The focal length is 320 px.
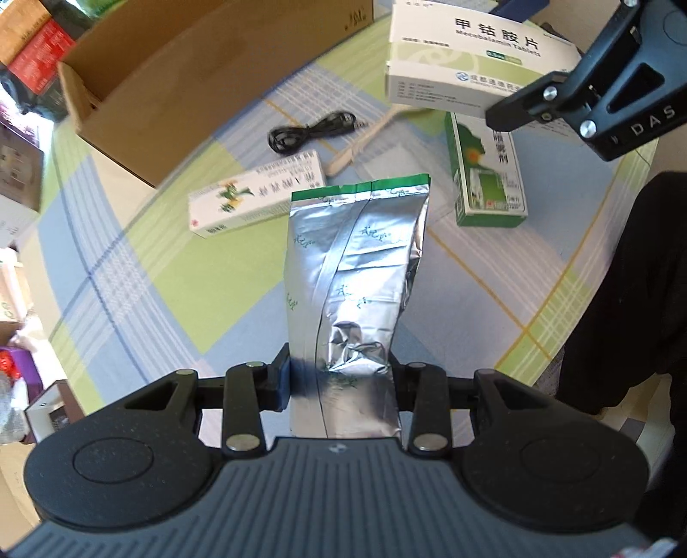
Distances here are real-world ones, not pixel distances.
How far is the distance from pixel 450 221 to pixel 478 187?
41mm

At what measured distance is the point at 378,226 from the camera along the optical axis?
0.126m

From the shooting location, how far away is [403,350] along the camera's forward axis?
0.243 metres

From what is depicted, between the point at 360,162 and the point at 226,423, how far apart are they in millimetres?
255

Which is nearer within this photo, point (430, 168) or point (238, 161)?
point (430, 168)

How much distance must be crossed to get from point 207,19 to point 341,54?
0.176 m

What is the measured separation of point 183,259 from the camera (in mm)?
281

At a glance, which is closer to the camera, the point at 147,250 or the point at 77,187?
the point at 147,250

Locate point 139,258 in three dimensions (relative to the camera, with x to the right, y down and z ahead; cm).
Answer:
(-20.6, -1.5, 28.8)

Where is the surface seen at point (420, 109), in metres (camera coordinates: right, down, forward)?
(0.083, -0.162, 0.281)

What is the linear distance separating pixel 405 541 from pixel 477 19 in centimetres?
21.6

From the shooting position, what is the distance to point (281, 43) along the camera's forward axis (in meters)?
0.259

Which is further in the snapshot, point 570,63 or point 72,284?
point 72,284

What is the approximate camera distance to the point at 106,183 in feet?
1.024

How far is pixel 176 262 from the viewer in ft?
0.925

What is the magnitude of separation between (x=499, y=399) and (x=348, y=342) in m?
0.052

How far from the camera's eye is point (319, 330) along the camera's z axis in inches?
4.47

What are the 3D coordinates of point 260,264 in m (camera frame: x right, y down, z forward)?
(-0.066, -0.007, 0.271)

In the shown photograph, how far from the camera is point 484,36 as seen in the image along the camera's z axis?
0.407 feet

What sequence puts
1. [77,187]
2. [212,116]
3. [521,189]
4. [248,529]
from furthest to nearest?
[77,187] > [212,116] > [521,189] > [248,529]

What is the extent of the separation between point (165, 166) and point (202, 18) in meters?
0.265

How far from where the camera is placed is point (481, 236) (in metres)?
0.252

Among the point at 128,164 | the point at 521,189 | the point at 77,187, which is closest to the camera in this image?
the point at 521,189
